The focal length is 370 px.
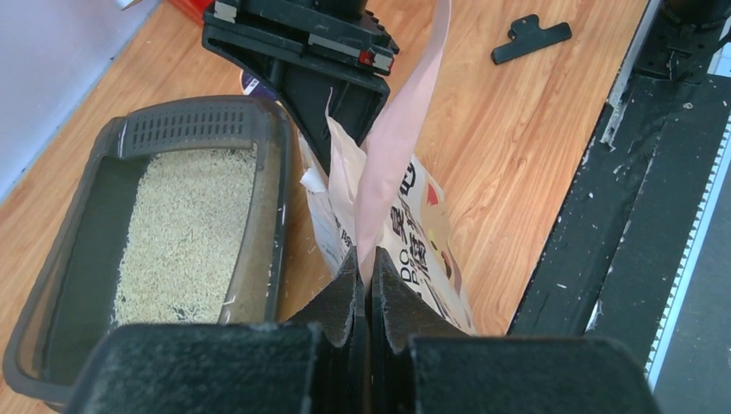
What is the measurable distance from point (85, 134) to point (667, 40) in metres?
0.809

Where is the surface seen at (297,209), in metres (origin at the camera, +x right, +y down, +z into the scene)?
(-0.092, -0.002, 0.460)

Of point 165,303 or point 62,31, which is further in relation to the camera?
point 62,31

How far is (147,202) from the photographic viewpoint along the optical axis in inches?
19.52

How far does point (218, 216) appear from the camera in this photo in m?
0.470

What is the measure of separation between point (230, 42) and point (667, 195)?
1.424 feet

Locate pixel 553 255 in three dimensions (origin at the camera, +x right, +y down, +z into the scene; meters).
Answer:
(0.191, 0.047, 0.390)

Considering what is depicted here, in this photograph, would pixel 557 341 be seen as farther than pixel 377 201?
No

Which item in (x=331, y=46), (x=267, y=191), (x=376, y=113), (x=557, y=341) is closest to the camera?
(x=557, y=341)

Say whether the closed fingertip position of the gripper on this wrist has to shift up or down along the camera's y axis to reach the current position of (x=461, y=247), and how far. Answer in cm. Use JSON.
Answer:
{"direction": "down", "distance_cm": 2.4}

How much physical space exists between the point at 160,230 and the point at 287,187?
0.671 feet

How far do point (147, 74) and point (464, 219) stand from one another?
1.772ft

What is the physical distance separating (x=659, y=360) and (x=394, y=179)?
35.1 cm

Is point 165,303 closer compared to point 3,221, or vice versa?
point 165,303

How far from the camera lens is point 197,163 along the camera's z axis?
1.647 feet

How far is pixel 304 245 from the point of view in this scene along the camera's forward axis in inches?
17.53

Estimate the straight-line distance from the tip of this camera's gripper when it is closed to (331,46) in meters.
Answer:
0.111

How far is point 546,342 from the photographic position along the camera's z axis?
0.112 feet

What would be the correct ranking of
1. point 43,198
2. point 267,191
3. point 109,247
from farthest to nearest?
point 43,198 → point 109,247 → point 267,191

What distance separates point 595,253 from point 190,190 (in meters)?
0.487

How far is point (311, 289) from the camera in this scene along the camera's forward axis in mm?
426

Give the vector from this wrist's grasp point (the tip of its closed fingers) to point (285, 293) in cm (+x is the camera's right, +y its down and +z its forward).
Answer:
(-9.8, 7.8, 27.9)

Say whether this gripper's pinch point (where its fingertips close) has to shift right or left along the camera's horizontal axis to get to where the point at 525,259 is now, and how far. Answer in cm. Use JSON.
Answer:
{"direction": "right", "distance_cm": 16.4}

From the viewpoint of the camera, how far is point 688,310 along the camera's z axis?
1.145 ft

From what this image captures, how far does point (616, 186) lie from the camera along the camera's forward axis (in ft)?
1.311

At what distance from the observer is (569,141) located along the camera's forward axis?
428mm

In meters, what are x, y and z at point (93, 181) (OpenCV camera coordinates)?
(-0.329, -0.034, 0.435)
